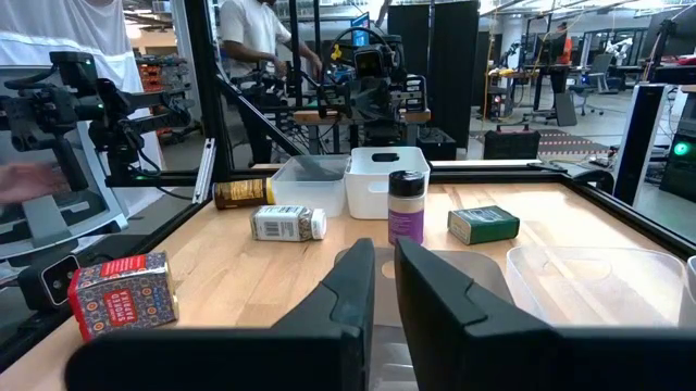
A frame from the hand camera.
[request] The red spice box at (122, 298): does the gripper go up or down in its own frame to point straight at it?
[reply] down
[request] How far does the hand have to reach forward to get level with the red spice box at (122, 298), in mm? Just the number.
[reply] 179
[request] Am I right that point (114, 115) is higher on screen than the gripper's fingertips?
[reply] yes
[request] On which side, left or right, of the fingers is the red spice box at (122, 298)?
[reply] left
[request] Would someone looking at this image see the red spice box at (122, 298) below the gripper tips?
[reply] yes
